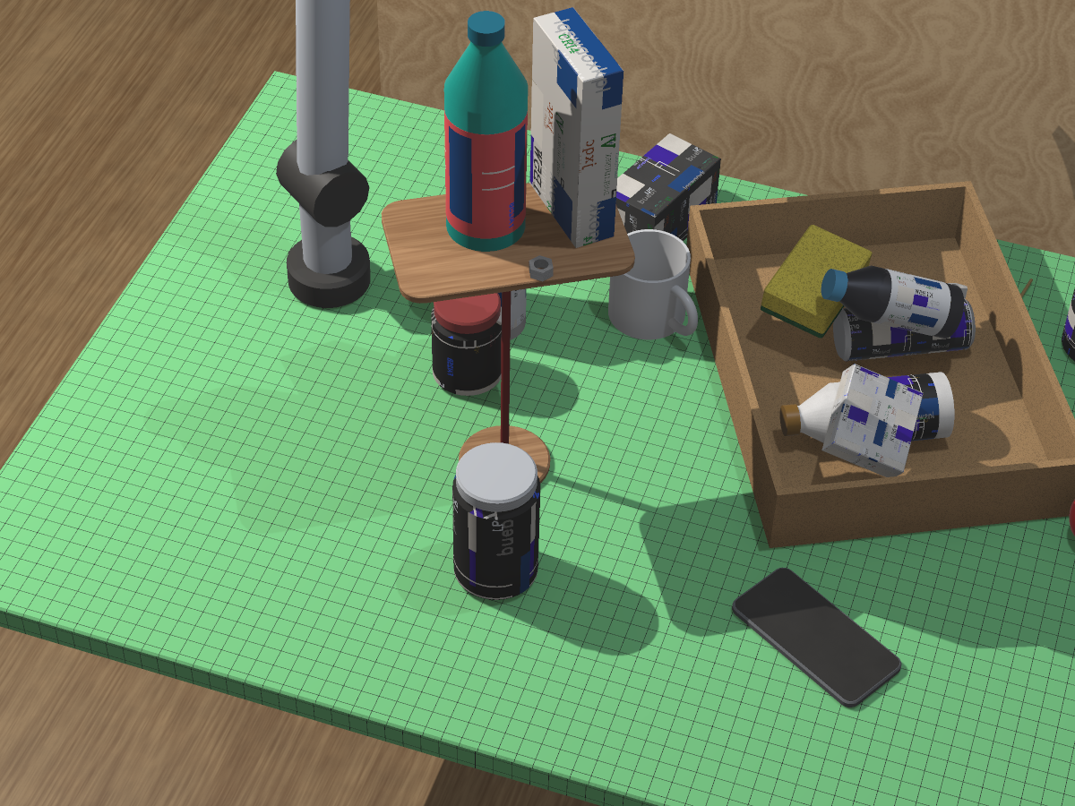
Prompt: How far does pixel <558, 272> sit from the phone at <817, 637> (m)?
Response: About 0.41 m

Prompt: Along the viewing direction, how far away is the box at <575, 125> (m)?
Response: About 1.82 m

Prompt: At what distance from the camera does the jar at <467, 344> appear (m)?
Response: About 2.13 m

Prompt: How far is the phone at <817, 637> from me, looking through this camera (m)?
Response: About 1.98 m

